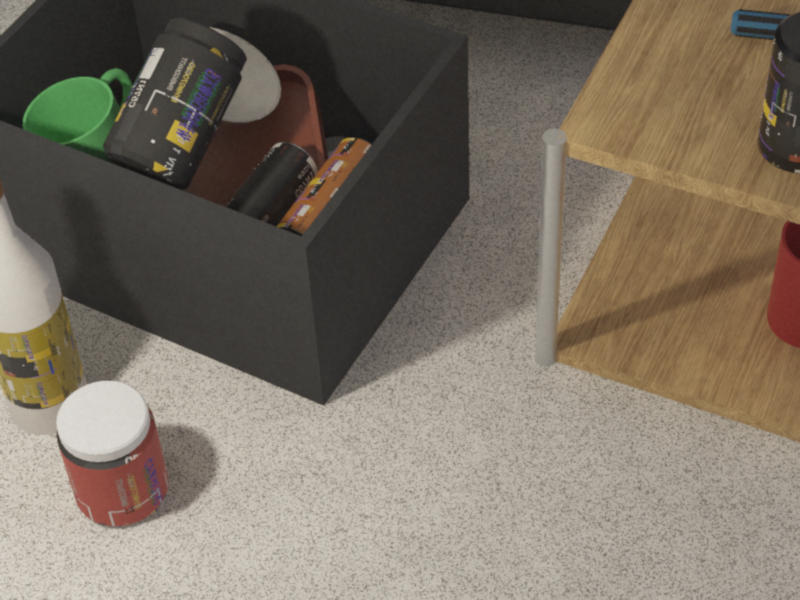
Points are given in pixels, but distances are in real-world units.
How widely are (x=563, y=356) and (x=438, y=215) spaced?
7.86 inches

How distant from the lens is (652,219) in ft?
5.838

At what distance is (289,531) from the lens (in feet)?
5.169

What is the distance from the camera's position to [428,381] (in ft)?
5.509

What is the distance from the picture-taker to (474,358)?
5.561 ft

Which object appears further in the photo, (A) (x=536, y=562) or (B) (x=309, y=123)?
(B) (x=309, y=123)

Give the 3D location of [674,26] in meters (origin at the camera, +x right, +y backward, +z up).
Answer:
(0.240, -1.553, 0.239)

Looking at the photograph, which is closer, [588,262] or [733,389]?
[733,389]

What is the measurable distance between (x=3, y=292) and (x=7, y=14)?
0.641m

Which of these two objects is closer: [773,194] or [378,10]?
[773,194]

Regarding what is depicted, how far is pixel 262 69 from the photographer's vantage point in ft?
5.777

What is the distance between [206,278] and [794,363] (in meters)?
0.550

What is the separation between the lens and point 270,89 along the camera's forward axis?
174.7 centimetres

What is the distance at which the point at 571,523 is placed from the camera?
157.0 cm

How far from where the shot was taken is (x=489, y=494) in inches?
62.73

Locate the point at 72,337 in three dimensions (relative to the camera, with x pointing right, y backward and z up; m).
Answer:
(-0.296, -1.608, -0.034)

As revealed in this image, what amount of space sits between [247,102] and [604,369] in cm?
43.6

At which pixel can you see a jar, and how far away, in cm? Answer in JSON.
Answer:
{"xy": [176, 103], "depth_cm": 158.6}
